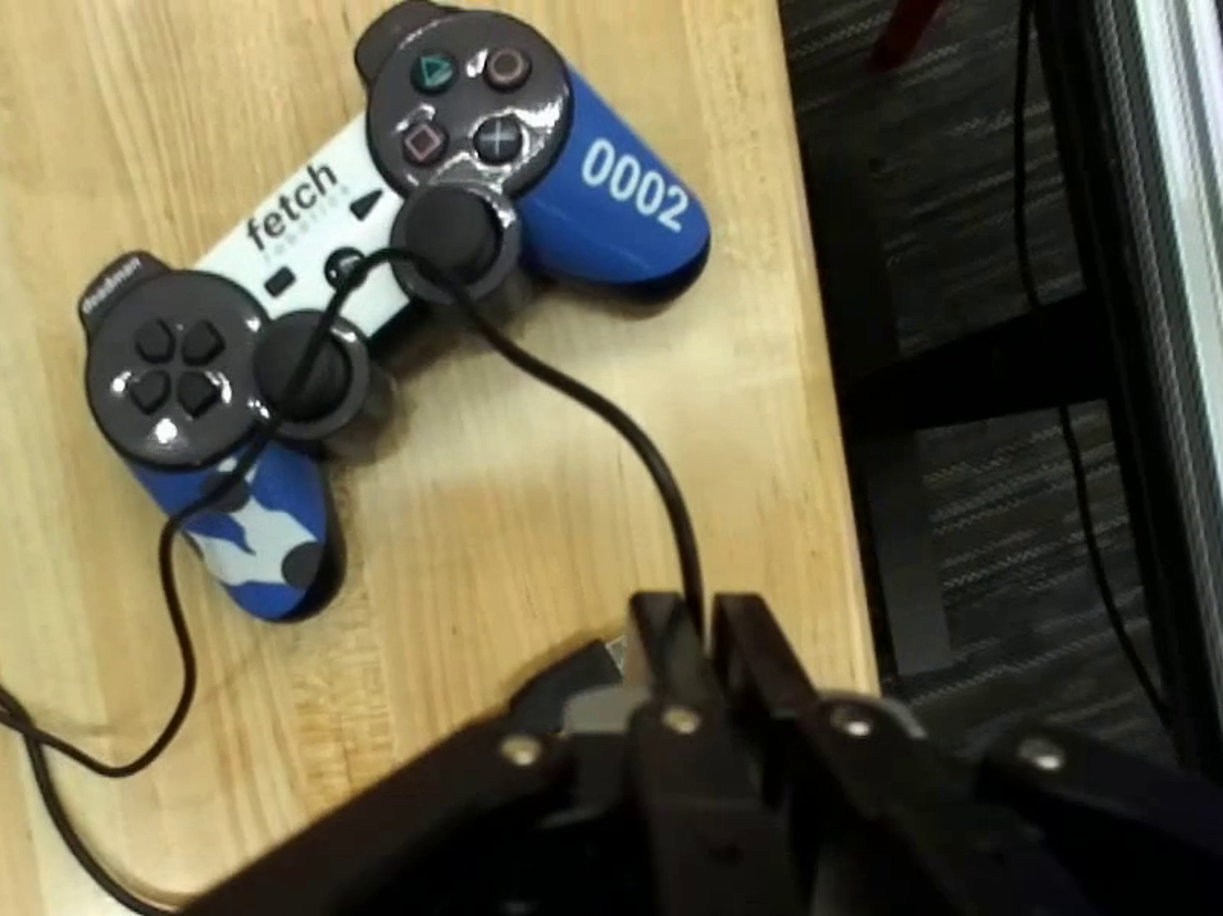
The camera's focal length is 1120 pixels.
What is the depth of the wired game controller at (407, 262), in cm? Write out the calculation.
True size ≈ 13.9 cm
Endpoints: (147, 491), (596, 96)
Apparent size = √((596 − 147)² + (491 − 96)²) = 598 px
Distance = focal length × true size / apparent size = 1120 × 13.9 / 598 = 26.0 cm
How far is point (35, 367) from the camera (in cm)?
31.0
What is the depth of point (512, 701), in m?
0.304
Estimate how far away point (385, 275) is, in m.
0.259
